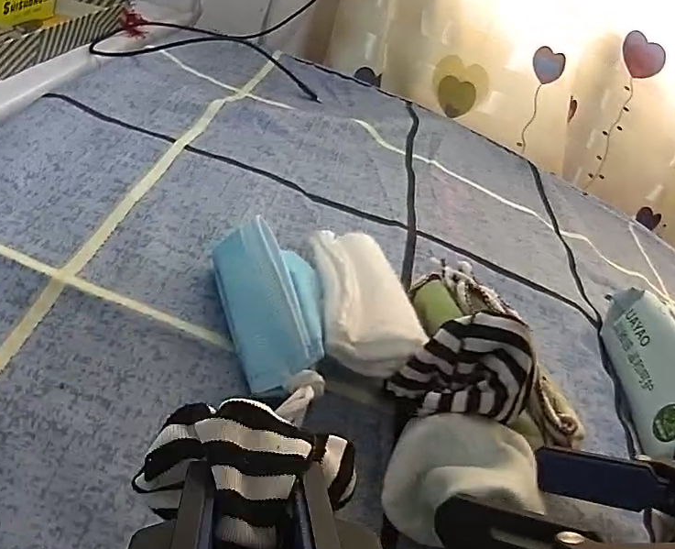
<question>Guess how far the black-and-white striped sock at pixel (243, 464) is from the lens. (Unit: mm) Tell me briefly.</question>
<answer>Roughly 107mm from the viewpoint.</answer>
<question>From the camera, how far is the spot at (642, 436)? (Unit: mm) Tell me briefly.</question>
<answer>That's 304mm.</answer>
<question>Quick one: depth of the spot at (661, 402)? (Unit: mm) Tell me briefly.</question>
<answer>The spot at (661, 402) sits about 303mm away.</answer>
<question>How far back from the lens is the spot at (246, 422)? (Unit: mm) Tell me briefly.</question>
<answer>It's about 114mm away.</answer>
